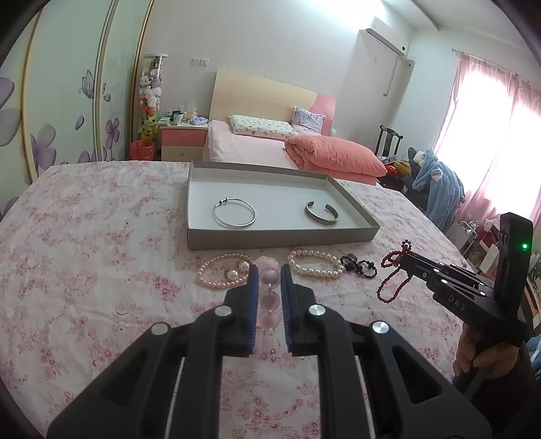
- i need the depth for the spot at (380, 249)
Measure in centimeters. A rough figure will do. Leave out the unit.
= 36
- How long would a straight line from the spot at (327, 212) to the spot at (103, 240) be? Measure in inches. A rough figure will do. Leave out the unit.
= 16
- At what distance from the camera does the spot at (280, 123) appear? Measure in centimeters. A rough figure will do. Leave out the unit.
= 214
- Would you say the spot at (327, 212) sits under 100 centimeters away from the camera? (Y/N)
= Y
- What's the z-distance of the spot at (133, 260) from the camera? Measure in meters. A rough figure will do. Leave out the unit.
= 0.21
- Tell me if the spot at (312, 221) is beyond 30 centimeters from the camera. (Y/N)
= Y
